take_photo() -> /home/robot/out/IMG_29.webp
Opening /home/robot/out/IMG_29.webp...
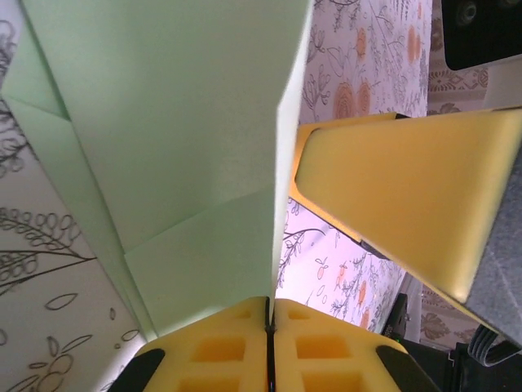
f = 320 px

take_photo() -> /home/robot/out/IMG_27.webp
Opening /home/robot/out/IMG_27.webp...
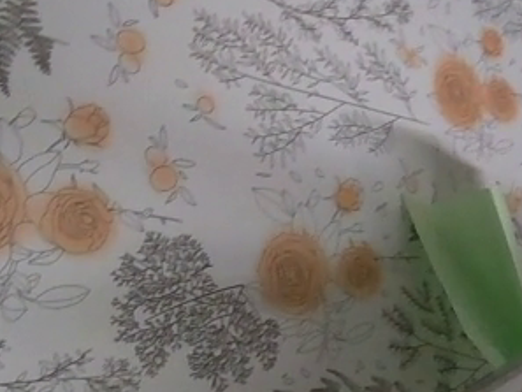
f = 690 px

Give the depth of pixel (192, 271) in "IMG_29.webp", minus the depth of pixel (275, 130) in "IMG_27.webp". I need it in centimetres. -24.7 centimetres
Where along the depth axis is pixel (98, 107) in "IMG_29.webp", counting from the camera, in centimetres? approximately 6.8 centimetres
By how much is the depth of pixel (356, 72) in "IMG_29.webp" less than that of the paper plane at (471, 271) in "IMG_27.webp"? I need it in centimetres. 13.9 centimetres
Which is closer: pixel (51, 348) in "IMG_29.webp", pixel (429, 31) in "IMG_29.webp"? pixel (51, 348) in "IMG_29.webp"
